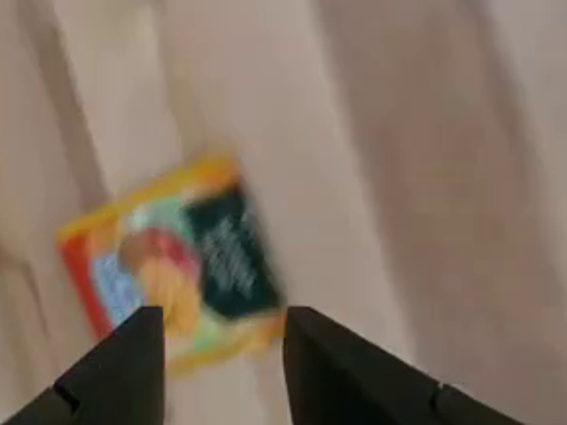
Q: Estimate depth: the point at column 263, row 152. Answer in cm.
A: Around 20.1 centimeters.
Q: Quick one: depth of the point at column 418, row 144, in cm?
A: Around 18.8 centimeters.
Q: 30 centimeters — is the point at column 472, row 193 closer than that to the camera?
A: Yes.
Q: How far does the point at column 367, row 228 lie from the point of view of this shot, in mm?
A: Around 194 millimeters.
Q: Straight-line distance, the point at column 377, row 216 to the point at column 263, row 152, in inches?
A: Around 1.6 inches.
